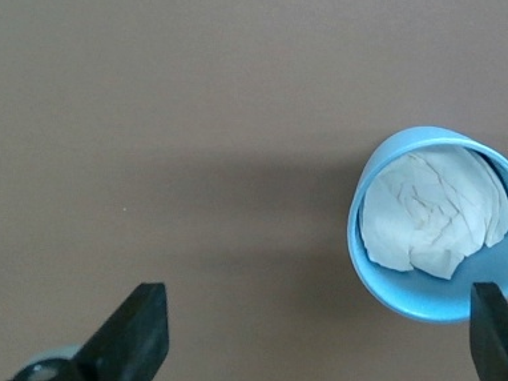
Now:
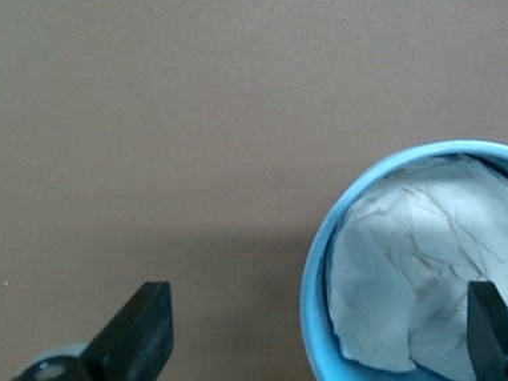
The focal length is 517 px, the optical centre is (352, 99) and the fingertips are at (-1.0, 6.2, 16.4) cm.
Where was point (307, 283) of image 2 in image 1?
[351, 218]
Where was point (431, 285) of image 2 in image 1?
[426, 218]
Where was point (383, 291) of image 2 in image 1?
[395, 222]
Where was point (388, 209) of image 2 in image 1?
[399, 169]
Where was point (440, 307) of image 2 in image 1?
[431, 232]
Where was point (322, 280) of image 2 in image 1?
[357, 215]
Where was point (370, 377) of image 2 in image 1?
[386, 273]
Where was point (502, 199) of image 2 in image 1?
[470, 164]
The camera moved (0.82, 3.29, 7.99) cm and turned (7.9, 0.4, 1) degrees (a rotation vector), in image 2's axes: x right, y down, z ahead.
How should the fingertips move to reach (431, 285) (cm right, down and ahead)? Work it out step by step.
In image 1: (426, 218)
Lens distortion: small, but the point shifts too little to triangulate reliably
Depth ≈ 15.8 cm
Right of the camera = (x − centre x) × depth ÷ focal length = (431 − 352) × 15.8 ÷ 517 = 2.4 cm
Down from the camera = (y − centre y) × depth ÷ focal length = (285 − 99) × 15.8 ÷ 517 = 5.7 cm
From the fingertips = (right, down, depth) − fingertips = (2.4, 5.7, 15.8) − (-1.0, 6.2, 16.4) = (3.4, -0.5, -0.6) cm
Between the fingers? maybe
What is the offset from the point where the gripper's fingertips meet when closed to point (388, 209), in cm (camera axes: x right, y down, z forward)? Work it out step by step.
In image 1: (399, 169)
Lens distortion: small
Corrected for the turn = (399, 169) rotated by (-7.9, -0.4, -1) degrees = (399, 243)
Shift in y = 243 − 209 = 34 px
Pixels from centre = 243 − 99 = 144 px
Depth = (focal length × move down − pixels from centre × move ahead) ÷ shift = (517 × 3.29 − 144 × 7.99) ÷ 34 = (1700.93 − 1150.56) ÷ 34 = 550.37 ÷ 34 = 16.2 cm
Right of the camera = (x − centre x) × depth ÷ focal length = (388 − 352) × 16.2 ÷ 517 = 1.1 cm
Down from the camera = (y − centre y) × depth ÷ focal length = (209 − 99) × 16.2 ÷ 517 = 3.4 cm
From the fingertips = (right, down, depth) − fingertips = (1.1, 3.4, 16.2) − (-1.0, 6.2, 16.4) = (2.1, -2.8, -0.2) cm
Between the fingers? no
